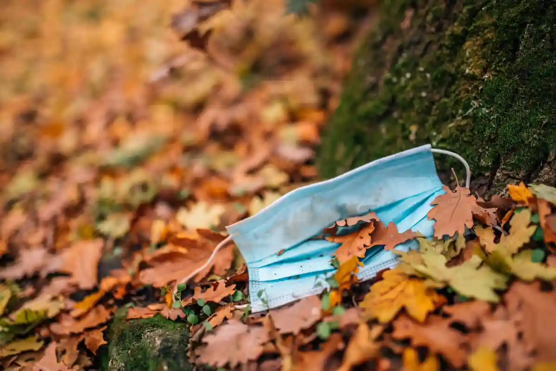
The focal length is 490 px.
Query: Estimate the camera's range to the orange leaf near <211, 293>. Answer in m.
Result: Looks like 0.372 m.
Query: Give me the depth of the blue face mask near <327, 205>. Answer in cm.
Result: It's about 38.5 cm away.
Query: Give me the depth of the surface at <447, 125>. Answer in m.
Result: Roughly 0.417 m.
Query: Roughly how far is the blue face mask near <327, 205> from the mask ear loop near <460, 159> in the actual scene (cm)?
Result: About 10.8 cm, straight-line.
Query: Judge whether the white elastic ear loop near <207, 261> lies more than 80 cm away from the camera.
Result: No.
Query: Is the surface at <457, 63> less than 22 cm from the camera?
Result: No.
